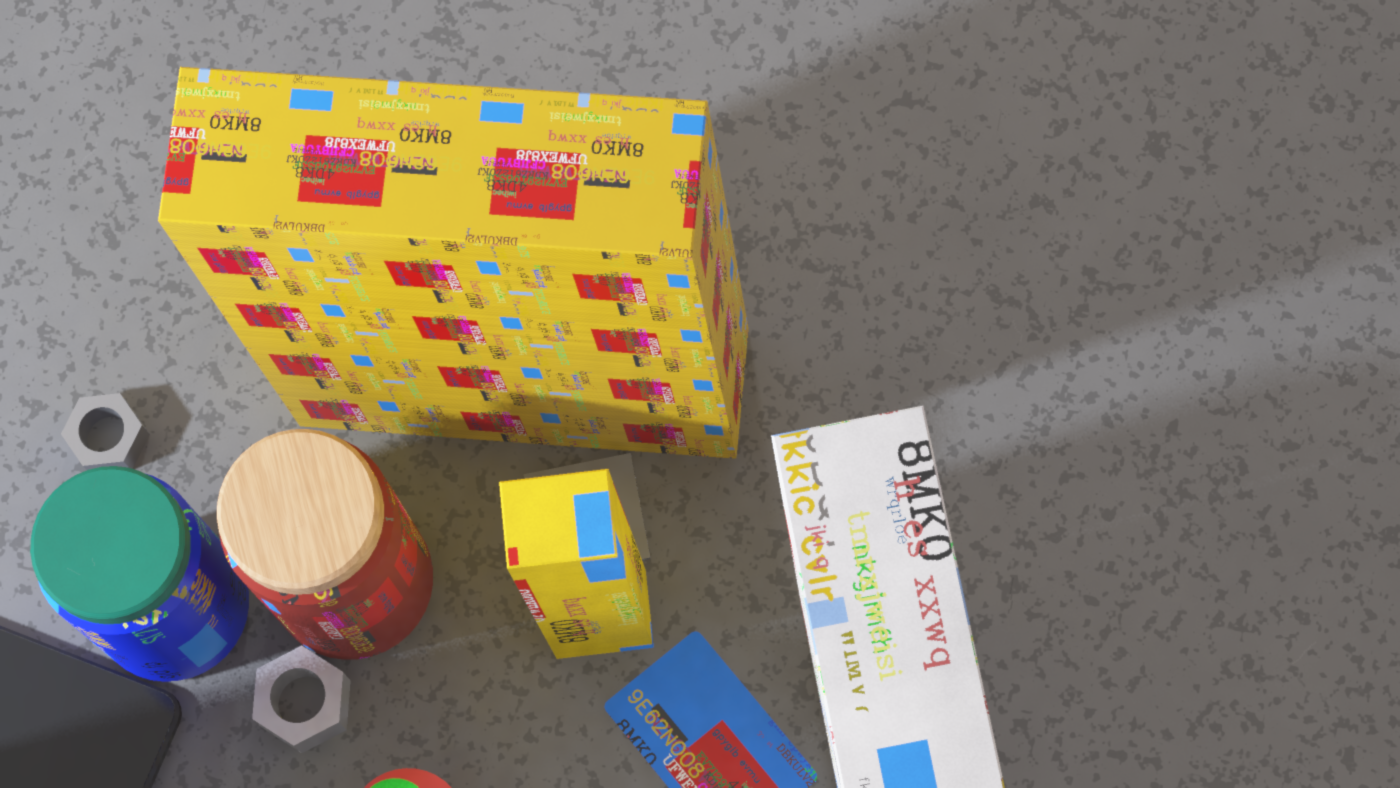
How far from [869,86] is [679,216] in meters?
0.343

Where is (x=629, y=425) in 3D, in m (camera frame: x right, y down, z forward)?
(-0.031, 0.014, 1.479)

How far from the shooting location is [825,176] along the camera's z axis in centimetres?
155.2

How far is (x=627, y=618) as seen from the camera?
56.46 inches

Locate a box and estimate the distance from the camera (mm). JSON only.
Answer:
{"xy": [577, 563], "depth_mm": 1328}

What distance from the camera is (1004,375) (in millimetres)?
1521

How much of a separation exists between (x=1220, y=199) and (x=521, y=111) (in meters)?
0.414

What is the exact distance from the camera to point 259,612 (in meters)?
1.514

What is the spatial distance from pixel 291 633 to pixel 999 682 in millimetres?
311

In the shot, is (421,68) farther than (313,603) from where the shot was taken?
Yes

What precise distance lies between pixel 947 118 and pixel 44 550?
45.9 centimetres

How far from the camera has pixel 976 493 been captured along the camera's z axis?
59.35 inches

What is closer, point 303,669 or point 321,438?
point 321,438

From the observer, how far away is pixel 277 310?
4.446 ft

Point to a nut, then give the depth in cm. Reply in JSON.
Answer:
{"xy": [285, 674], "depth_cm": 149.0}

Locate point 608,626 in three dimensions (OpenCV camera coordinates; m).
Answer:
(-0.039, 0.099, 1.445)

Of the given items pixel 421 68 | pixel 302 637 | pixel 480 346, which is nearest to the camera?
pixel 480 346

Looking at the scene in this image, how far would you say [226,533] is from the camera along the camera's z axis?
4.520ft

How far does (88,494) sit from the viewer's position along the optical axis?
139.9 centimetres
